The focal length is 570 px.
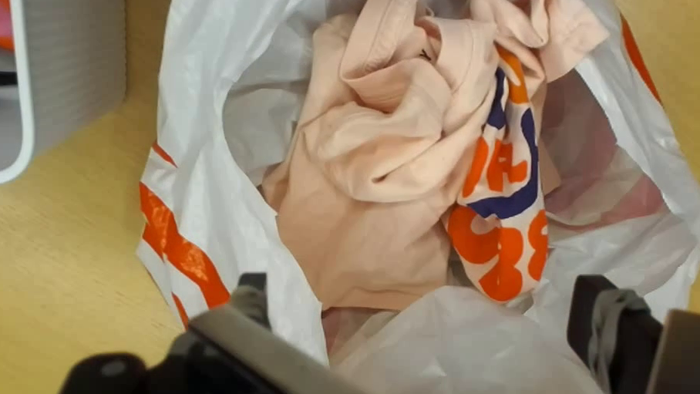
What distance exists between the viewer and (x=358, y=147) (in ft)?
1.087

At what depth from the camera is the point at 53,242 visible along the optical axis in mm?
450

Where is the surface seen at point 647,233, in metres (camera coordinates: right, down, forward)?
(0.180, 0.022, 0.355)

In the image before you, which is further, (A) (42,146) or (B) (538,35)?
(B) (538,35)

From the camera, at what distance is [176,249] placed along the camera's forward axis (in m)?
0.321

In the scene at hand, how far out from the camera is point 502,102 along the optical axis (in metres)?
0.319

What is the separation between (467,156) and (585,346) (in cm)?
18.4

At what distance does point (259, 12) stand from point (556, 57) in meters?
0.160

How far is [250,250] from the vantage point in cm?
29.7

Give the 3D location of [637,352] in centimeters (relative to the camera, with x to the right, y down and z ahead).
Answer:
(6.6, 3.6, 13.4)

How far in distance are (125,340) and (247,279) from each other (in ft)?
1.275

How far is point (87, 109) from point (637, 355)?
1.018ft

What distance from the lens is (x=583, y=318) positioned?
15.9 cm

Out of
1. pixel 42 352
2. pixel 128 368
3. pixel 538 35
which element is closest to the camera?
pixel 128 368

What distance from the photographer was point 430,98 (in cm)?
31.2

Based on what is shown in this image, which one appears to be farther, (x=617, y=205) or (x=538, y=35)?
(x=617, y=205)

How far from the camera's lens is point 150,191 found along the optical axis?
330 mm
